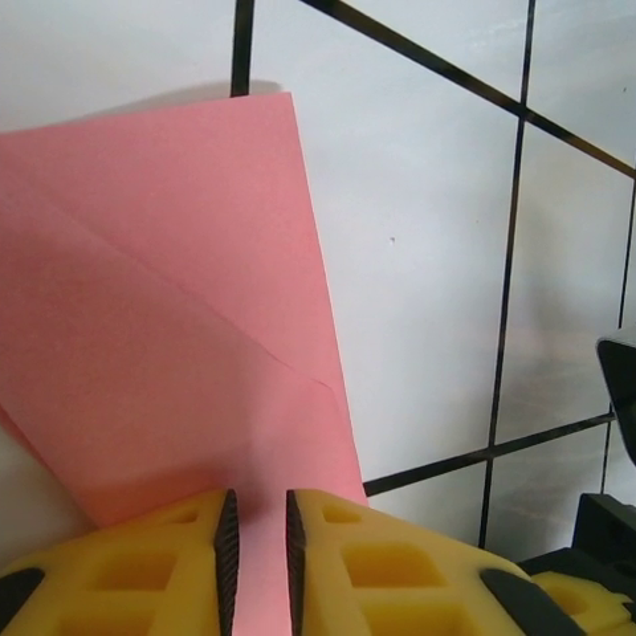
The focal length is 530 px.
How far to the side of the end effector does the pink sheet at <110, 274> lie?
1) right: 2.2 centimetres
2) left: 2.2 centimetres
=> 2
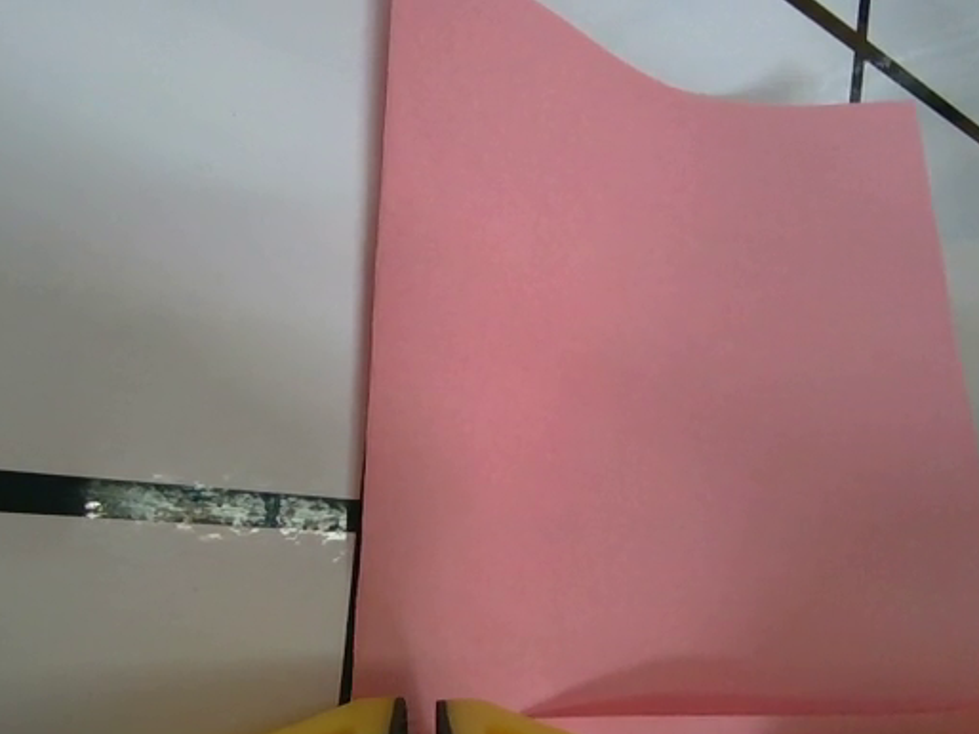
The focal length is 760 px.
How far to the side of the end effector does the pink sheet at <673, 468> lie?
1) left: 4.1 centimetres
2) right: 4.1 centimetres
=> 2
